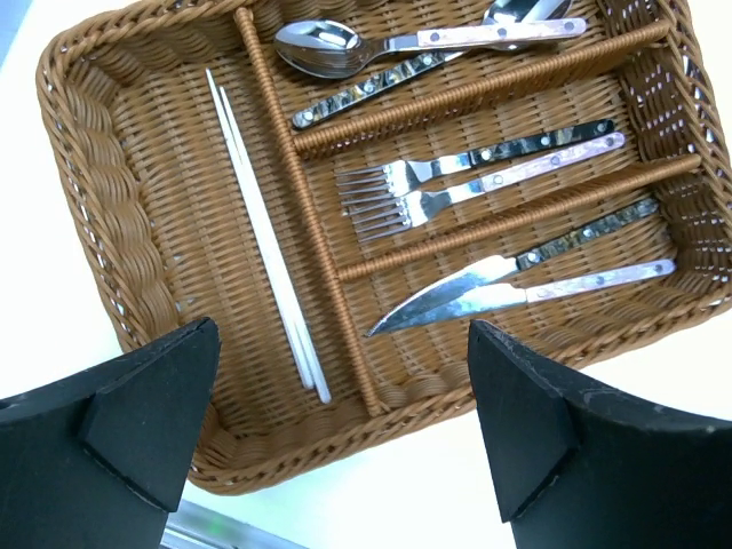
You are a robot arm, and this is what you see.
How much more forward travel do the fingers need to be level with the spoons located at (342, 47)?
0.23m
